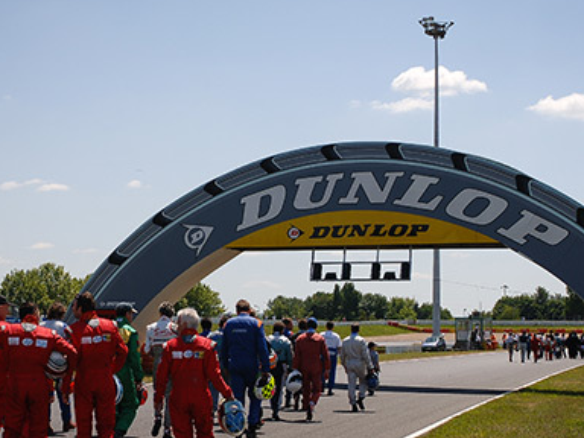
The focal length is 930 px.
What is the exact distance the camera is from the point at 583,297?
2494 cm

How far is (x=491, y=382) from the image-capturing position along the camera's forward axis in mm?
28968

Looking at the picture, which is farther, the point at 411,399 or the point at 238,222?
the point at 238,222

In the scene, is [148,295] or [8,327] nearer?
[8,327]

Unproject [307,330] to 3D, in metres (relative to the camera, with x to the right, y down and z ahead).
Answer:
(0.29, 2.05, 17.01)

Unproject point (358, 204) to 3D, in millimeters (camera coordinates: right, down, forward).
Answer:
(2000, -435, 28176)

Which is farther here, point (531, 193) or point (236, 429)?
point (531, 193)

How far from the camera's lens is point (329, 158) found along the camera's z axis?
94.4ft

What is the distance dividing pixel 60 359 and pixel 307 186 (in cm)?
2007

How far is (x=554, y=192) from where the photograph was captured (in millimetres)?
25541

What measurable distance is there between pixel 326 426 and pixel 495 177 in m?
13.1

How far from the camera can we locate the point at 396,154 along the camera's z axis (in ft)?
91.3

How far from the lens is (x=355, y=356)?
18.4 m

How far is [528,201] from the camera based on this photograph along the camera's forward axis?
84.5 feet

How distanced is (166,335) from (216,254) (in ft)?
55.6

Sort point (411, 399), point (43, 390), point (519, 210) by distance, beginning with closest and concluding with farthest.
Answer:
1. point (43, 390)
2. point (411, 399)
3. point (519, 210)

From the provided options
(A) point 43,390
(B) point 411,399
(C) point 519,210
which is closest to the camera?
(A) point 43,390

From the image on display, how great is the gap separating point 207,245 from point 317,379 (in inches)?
523

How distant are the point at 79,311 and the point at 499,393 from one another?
1649 centimetres

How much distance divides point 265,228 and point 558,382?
33.2 feet

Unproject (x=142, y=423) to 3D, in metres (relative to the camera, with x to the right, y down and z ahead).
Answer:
(-2.55, 3.48, 15.66)

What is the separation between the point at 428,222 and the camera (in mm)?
28302

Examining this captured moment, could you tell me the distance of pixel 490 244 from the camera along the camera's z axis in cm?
2781
